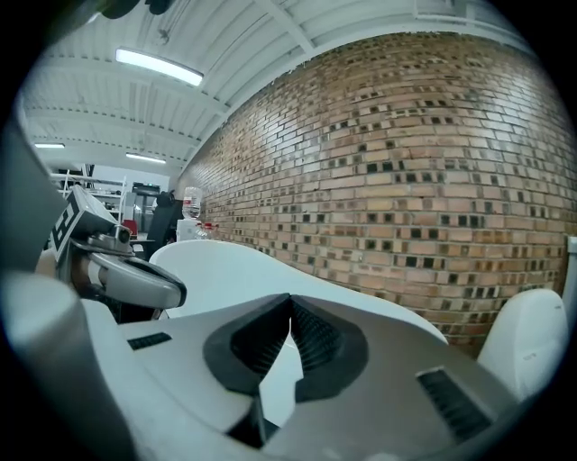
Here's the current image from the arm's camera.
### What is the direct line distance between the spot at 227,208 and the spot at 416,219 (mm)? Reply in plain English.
The real-world distance between the spot at 227,208 and the spot at 416,219 is approximately 1487 millimetres.

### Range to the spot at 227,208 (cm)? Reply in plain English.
Relative to the camera, the spot at 227,208 sits at a depth of 134.3 centimetres.

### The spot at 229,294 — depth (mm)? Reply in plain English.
From the lens, the spot at 229,294 is about 768 millimetres away.

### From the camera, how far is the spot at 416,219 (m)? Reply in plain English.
The distance between the lens and the spot at 416,219 is 0.442 metres.

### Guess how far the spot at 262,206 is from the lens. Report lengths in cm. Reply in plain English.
The spot at 262,206 sits 99.9 centimetres from the camera.

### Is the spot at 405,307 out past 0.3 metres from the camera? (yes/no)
yes

